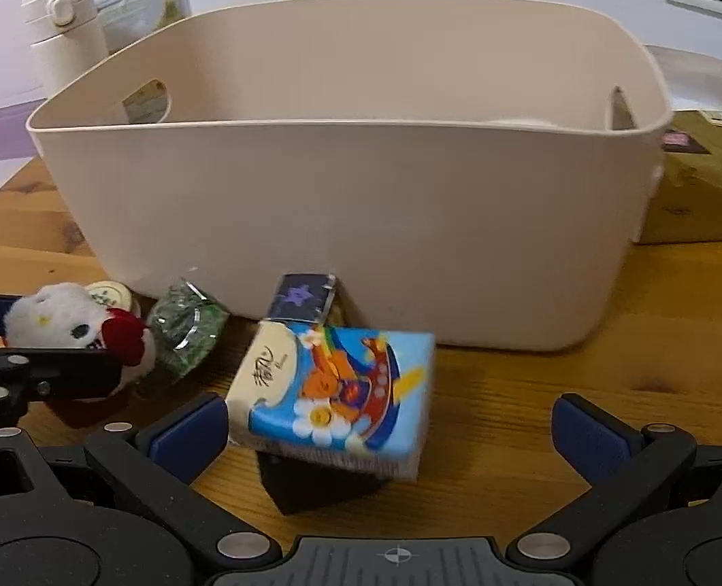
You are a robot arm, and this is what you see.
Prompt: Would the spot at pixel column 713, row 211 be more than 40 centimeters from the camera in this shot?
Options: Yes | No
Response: No

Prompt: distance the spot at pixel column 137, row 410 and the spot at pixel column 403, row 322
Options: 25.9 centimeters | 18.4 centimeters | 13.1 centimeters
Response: 13.1 centimeters

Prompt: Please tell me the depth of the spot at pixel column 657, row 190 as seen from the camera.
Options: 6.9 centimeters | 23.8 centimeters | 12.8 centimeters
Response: 23.8 centimeters

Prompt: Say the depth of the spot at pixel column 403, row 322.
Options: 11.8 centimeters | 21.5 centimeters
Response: 21.5 centimeters

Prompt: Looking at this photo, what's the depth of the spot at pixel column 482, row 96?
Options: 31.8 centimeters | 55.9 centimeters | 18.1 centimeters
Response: 31.8 centimeters

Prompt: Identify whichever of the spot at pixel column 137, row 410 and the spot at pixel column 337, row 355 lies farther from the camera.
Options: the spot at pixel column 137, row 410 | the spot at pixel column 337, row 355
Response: the spot at pixel column 137, row 410

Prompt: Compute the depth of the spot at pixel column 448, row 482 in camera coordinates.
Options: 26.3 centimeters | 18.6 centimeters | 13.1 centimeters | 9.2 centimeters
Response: 18.6 centimeters

